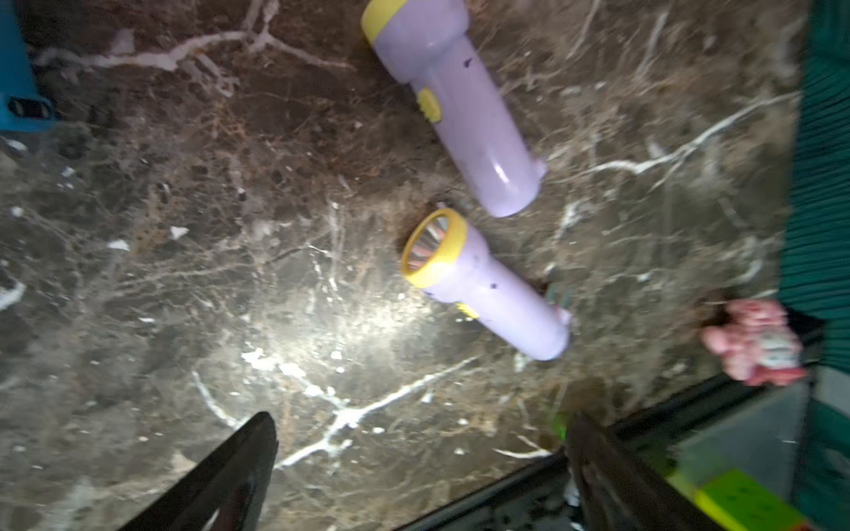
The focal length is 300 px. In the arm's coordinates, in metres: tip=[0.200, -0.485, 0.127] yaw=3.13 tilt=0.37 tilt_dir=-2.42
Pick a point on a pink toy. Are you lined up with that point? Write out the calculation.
Pink toy: at (757, 345)
Spot straight below the gripper: (372, 303)
Error right in the picture ≈ 0.317 m
Error up in the picture ≈ -0.053 m
Picture right, in the arm's axes = (cos(yaw), sin(yaw)) = (cos(3.13), sin(3.13)) = (-1.000, 0.012)
Picture up, in the arm's axes = (-sin(yaw), cos(yaw)) = (-0.012, -1.000)
Move = error right × picture right + error up × picture up = 0.317 × (-1.000, 0.012) + (-0.053) × (-0.012, -1.000) = (-0.316, 0.057) m
New position = tip + move = (0.200, -0.485) + (-0.316, 0.057) = (-0.116, -0.428) m
Length of the move = √((-0.316)² + 0.057²) = 0.321 m
Lined up (within 0.02 m)? 0.321 ≥ 0.02, so no
